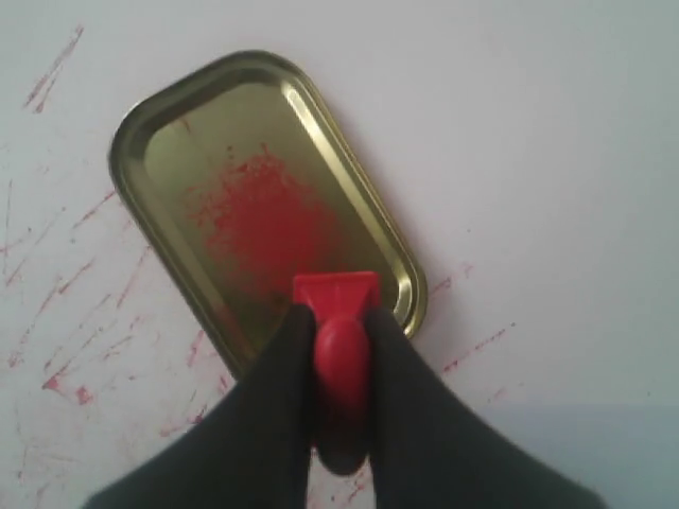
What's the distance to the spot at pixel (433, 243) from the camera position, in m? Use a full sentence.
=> The distance from the camera to the spot at pixel (433, 243) is 0.220 meters.
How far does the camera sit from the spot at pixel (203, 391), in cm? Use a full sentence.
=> The z-distance from the camera to the spot at pixel (203, 391) is 20.9 centimeters.
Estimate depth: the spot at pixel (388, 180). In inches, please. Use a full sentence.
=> Looking through the camera, the spot at pixel (388, 180) is about 8.7 inches away.
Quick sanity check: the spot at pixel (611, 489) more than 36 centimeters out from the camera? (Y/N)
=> N.
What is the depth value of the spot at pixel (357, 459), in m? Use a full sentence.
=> Seen from the camera, the spot at pixel (357, 459) lies at a depth of 0.104 meters.
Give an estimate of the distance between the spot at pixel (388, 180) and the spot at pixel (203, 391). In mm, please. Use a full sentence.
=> As the crow flies, the spot at pixel (388, 180) to the spot at pixel (203, 391) is 114 millimeters.
